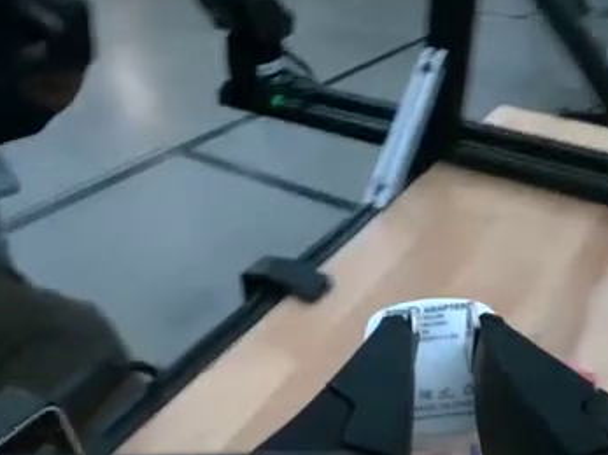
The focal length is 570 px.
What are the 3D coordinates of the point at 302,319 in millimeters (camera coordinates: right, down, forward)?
(0, 60, 372)

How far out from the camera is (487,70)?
2933 millimetres

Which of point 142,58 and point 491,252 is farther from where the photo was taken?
point 142,58

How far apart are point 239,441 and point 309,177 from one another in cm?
203.3

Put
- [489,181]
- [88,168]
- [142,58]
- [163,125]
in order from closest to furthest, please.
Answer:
1. [489,181]
2. [88,168]
3. [163,125]
4. [142,58]

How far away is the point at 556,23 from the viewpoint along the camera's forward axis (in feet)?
1.45

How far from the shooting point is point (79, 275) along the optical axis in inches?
71.93

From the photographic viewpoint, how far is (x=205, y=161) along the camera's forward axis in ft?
8.06

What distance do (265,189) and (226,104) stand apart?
1.54 m

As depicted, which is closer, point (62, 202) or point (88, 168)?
point (62, 202)

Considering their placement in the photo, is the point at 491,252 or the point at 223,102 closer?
the point at 491,252

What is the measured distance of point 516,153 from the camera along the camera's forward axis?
0.53 metres

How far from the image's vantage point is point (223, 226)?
6.623 feet

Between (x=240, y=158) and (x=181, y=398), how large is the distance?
2.20m

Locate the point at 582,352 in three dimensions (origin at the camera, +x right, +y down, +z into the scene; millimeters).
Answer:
(173, 78, 329)

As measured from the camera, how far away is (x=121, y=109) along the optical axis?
2.99 metres

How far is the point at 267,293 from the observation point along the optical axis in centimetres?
39.6

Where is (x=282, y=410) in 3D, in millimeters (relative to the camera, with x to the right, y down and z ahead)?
(-10, 100, 311)

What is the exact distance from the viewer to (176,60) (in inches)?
144.44

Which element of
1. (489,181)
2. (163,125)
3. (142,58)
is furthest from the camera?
(142,58)

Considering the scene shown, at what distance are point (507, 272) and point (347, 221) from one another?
137mm

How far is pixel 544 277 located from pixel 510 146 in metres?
0.19

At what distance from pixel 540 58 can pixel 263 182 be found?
1.85 meters
